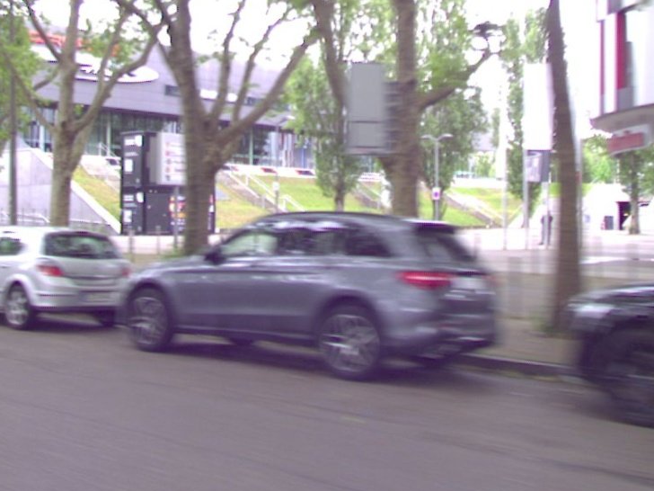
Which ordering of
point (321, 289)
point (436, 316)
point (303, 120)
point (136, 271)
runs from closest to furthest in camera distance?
point (436, 316)
point (321, 289)
point (136, 271)
point (303, 120)

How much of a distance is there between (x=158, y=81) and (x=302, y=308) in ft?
230

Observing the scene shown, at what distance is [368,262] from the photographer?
872 cm

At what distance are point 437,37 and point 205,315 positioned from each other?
68033mm

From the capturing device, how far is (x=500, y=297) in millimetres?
9490

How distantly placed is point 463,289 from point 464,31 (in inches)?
642

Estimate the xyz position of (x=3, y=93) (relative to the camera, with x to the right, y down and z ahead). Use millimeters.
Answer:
(-14224, -6471, 38456)

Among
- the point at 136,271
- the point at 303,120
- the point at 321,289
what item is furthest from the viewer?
the point at 303,120

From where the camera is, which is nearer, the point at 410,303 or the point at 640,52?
the point at 410,303

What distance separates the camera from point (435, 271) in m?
8.52

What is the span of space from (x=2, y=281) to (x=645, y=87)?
20.1 metres

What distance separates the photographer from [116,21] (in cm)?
4115

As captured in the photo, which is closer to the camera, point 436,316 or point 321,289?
point 436,316

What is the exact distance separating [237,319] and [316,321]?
110 cm

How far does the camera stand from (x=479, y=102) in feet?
69.9

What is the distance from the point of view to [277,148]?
45042 mm

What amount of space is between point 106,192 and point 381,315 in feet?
198

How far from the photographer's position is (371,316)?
866 centimetres

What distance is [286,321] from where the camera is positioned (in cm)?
928

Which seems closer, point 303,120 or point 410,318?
point 410,318

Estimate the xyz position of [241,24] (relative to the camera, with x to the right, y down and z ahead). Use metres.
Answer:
(-2.71, -6.71, 27.61)

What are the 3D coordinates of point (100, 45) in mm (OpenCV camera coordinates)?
(-10522, -8972, 40597)

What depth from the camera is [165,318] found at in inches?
403
